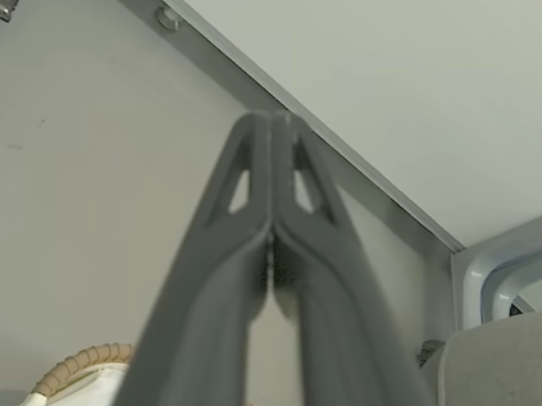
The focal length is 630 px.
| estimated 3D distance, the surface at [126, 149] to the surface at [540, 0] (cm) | 45.0 |
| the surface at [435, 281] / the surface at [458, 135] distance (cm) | 26.2 |
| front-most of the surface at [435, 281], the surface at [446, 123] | surface at [446, 123] |
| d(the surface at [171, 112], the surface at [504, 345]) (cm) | 42.8 |
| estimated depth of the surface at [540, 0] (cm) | 62.2 |
